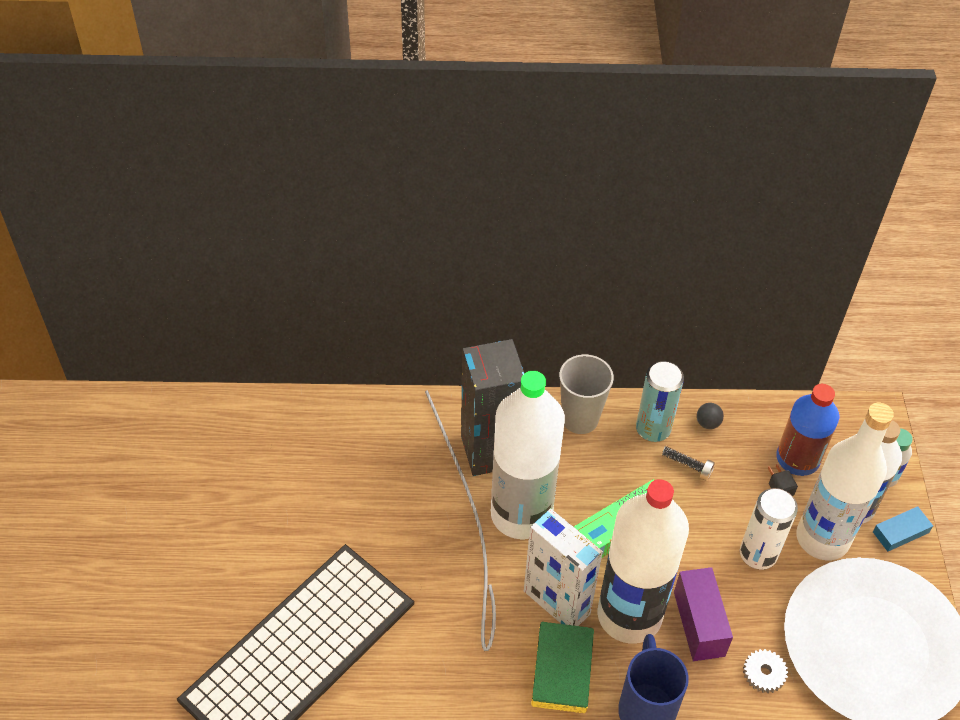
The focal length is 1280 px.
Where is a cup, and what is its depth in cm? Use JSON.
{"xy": [584, 382], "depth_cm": 188.5}
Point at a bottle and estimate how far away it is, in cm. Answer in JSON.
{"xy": [808, 431], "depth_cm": 177.1}
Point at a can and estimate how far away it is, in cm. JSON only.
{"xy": [659, 401], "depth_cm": 180.2}
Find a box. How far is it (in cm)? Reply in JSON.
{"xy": [561, 569], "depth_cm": 160.2}
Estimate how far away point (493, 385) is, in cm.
168.1
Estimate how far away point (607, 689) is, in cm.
164.9
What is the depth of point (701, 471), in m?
1.837
